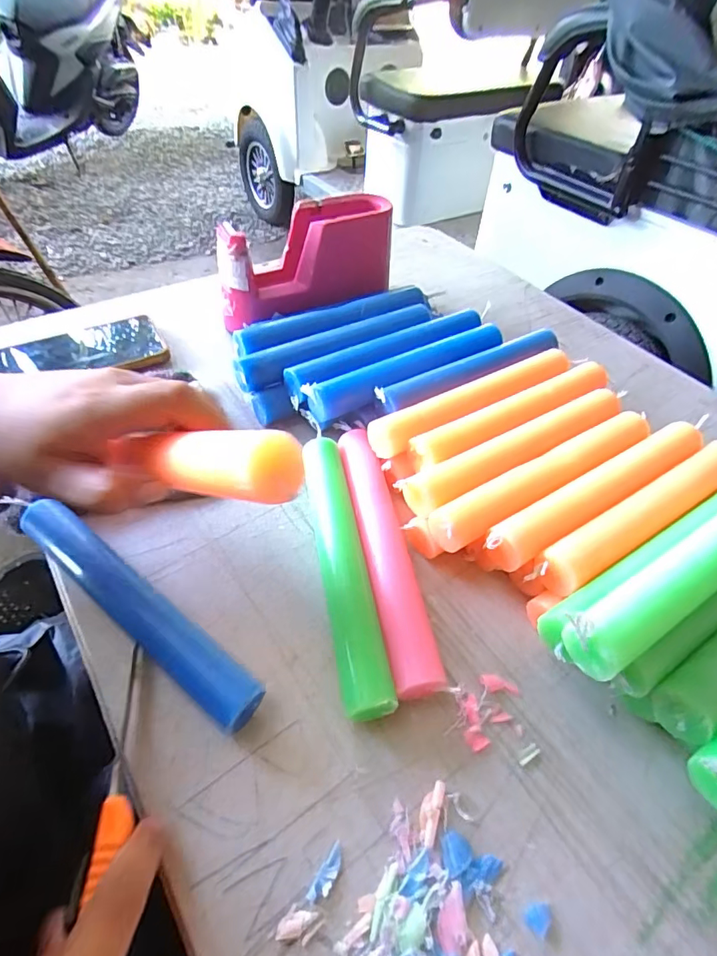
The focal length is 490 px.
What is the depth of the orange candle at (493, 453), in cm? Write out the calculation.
Endpoints: (406, 503), (615, 394)
Actual size ≈ 17.3 cm
Size in pixels = √((615 − 406)² + (503 − 394)²) = 236 px
Distance = focal length × actual size ÷ size in pixels = 490 × 17.3 ÷ 236 = 35.9 cm
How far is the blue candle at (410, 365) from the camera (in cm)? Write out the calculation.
Endpoints: (309, 413), (493, 323)
Actual size ≈ 17.2 cm
Size in pixels = √((493 − 309)² + (413 − 323)²) = 205 px
Distance = focal length × actual size ÷ size in pixels = 490 × 17.2 ÷ 205 = 41.1 cm
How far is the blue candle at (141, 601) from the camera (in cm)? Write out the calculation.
Endpoints: (33, 500), (252, 716)
Actual size ≈ 18.2 cm
Size in pixels = √((252 − 33)² + (716 − 500)²) = 308 px
Distance = focal length × actual size ÷ size in pixels = 490 × 18.2 ÷ 308 = 29.0 cm
